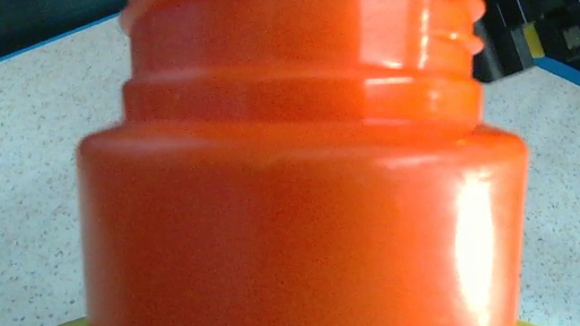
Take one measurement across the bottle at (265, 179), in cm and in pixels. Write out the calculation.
True span: about 5.3 cm
Edges: (79, 179), (527, 179)
Apparent span = 527 - 79 = 448 px
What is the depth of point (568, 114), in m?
0.530
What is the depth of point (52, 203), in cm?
36.9
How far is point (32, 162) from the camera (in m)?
0.396
